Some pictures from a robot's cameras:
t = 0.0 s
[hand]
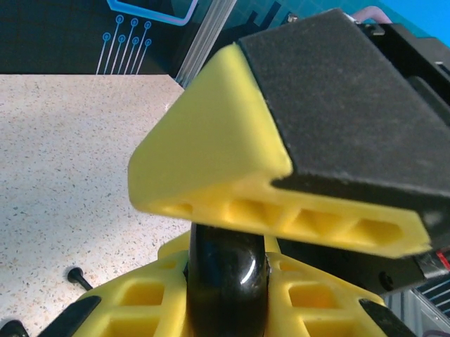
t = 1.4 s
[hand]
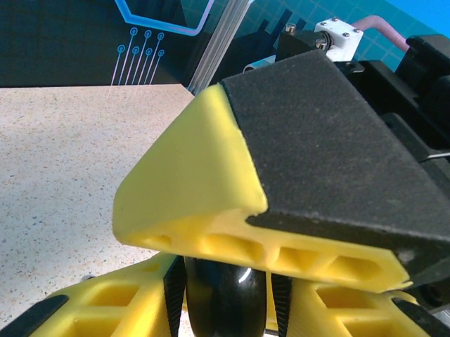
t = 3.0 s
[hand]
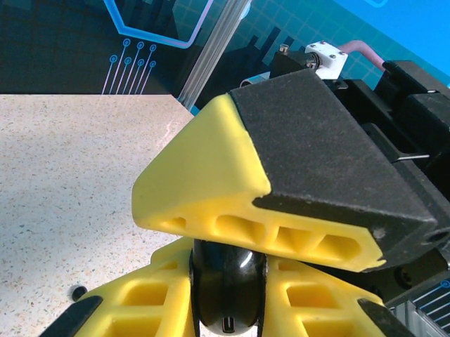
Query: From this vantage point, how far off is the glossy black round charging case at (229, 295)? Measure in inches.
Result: 2.8
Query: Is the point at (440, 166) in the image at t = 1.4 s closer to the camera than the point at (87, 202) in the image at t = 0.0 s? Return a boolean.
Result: true
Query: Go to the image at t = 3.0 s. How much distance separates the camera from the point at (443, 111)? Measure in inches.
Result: 3.0
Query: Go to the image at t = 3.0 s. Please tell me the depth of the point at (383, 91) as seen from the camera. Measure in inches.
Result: 3.8
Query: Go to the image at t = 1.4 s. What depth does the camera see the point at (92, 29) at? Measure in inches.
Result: 19.1
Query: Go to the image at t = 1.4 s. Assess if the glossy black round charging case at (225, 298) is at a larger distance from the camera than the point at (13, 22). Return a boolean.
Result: false
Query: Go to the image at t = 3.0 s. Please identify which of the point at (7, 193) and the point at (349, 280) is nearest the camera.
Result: point at (349, 280)
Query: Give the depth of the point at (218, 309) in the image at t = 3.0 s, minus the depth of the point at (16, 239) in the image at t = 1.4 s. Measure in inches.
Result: -8.6
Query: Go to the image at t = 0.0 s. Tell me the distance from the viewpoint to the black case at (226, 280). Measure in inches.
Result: 2.4
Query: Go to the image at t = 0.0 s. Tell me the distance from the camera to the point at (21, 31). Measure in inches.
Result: 16.9
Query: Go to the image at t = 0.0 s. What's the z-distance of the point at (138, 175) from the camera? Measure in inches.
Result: 2.5
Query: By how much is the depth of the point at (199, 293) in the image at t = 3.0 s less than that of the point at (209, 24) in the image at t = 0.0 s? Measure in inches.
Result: 25.2
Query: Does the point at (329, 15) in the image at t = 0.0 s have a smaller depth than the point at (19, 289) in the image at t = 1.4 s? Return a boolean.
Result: true
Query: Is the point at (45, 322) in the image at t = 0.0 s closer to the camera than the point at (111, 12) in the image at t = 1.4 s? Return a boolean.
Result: true
